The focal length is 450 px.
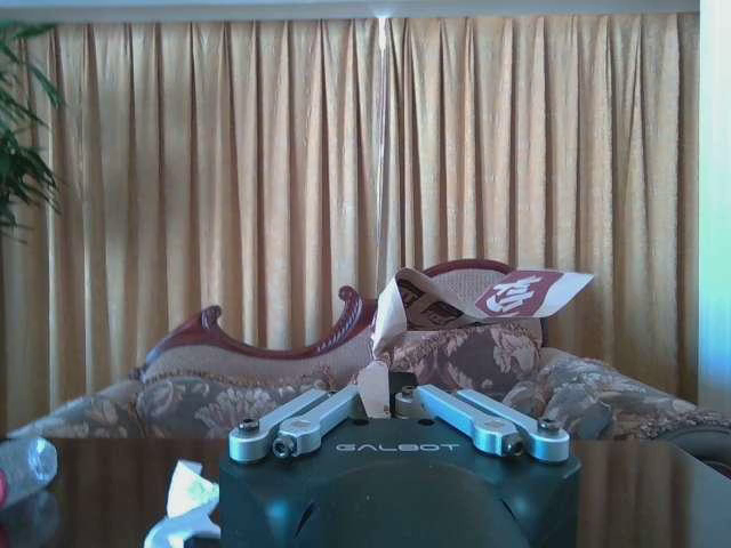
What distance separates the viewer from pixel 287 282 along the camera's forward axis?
2.354 m

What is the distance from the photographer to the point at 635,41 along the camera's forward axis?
2.341 metres

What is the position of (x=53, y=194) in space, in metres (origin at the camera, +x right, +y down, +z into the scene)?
(-1.619, -0.434, 2.332)

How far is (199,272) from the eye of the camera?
2.397 metres

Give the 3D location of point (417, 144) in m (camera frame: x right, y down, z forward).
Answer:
(0.301, -0.702, 2.362)

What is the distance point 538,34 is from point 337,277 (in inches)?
65.63

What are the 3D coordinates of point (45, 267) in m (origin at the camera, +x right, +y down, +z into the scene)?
(-1.699, -0.050, 2.386)

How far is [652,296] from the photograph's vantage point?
2.351 meters

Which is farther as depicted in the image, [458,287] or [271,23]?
[271,23]

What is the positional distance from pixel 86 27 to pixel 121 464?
2.614 meters

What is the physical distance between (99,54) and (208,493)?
2685 mm

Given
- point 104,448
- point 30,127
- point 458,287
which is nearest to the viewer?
point 104,448

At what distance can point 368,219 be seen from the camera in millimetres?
2343

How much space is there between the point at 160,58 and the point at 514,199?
2.018 metres

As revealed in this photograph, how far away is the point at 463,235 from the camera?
2.377 meters

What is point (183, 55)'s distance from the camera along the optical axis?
2.344 metres

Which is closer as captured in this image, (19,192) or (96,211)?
(19,192)

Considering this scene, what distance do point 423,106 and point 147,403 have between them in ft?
6.227

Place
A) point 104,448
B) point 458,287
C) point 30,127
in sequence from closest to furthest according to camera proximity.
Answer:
point 104,448 < point 458,287 < point 30,127

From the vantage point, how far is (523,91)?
2354mm

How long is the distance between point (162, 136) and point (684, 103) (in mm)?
2743

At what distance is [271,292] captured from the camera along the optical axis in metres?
2.364
